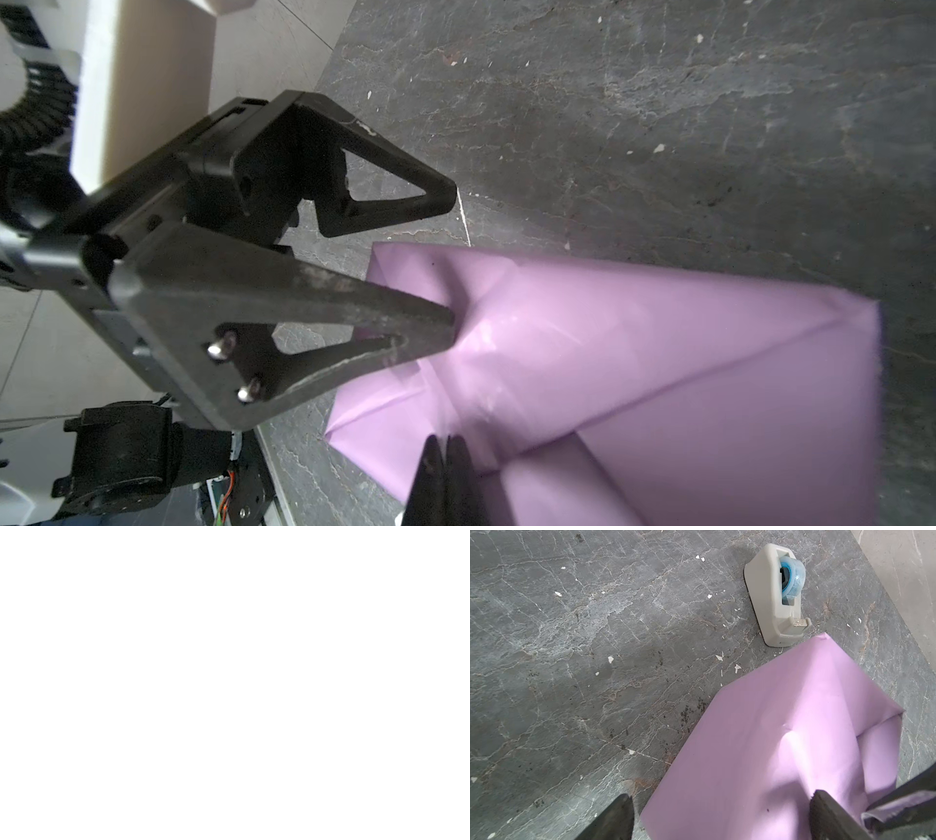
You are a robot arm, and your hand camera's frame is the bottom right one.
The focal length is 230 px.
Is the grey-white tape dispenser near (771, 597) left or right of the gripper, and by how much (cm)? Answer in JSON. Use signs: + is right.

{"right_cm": 6}

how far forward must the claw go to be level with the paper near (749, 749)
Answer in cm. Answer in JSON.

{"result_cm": 2}

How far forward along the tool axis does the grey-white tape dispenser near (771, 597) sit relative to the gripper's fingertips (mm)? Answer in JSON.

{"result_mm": 233}

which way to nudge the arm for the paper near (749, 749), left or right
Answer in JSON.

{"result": "right"}

